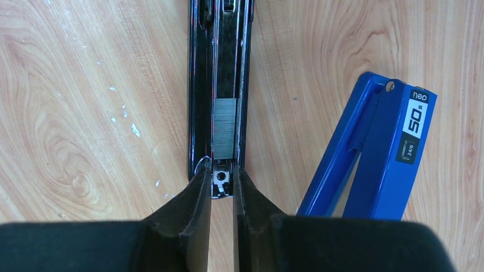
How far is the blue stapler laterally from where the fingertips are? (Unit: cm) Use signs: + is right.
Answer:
9.7
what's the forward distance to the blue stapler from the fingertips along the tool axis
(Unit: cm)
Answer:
1.8
